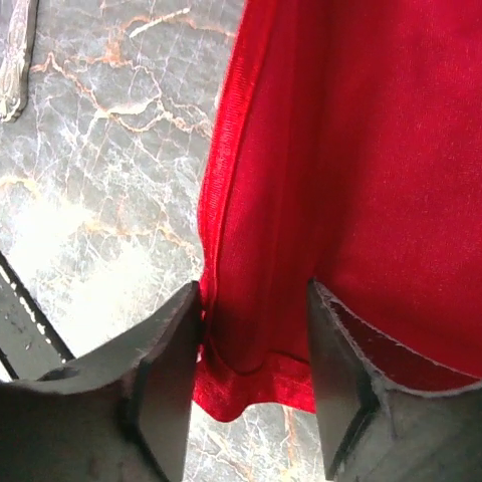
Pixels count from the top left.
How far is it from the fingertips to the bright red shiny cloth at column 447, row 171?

About 7.2 centimetres

